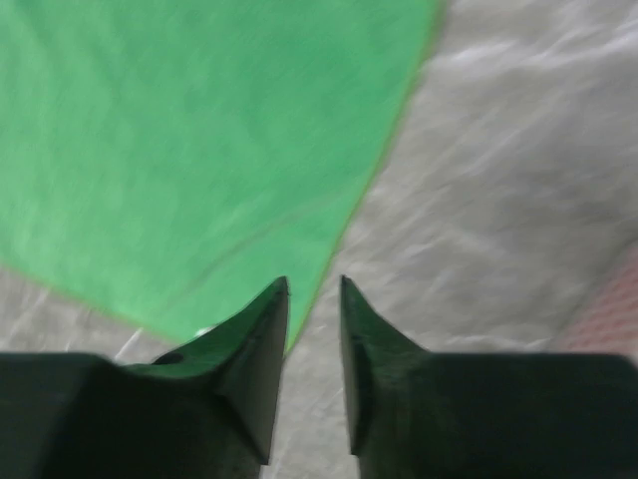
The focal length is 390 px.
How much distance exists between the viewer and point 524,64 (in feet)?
0.695

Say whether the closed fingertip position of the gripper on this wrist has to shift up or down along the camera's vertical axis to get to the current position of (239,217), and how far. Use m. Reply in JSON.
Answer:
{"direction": "up", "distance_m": 0.032}

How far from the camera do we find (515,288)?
254 millimetres

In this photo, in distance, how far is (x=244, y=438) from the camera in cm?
7.8

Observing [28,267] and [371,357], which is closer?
[371,357]

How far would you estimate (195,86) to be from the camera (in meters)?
0.245

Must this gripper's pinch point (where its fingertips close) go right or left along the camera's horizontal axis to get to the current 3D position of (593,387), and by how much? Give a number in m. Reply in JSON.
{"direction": "right", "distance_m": 0.027}

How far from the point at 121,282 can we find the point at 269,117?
6.96 inches

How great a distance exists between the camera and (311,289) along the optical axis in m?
0.279

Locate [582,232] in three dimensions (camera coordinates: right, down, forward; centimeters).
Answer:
(15.5, -0.3, 23.6)

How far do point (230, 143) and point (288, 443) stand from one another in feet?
0.818

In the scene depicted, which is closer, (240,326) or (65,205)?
(240,326)

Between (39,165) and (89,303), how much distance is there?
0.113 meters

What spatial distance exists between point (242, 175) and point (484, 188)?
153mm

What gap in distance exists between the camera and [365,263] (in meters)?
0.265

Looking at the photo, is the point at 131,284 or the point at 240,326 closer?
the point at 240,326

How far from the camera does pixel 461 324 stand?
26.9 centimetres

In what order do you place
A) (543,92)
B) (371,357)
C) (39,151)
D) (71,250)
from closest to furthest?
1. (371,357)
2. (543,92)
3. (39,151)
4. (71,250)

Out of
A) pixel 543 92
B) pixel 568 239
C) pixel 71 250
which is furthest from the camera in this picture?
pixel 71 250

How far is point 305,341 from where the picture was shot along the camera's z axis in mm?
294

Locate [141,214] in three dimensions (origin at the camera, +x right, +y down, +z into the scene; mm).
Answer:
(-134, -17, 281)

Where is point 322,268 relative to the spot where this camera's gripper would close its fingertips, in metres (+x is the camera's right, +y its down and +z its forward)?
(0.002, 0.003, 0.122)

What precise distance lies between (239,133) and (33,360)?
0.231 m

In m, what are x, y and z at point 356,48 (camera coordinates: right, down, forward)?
(0.017, -0.108, 0.223)

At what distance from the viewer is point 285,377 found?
0.308m

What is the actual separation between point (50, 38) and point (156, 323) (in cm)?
21.0

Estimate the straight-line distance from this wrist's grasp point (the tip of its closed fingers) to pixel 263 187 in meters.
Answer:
0.127
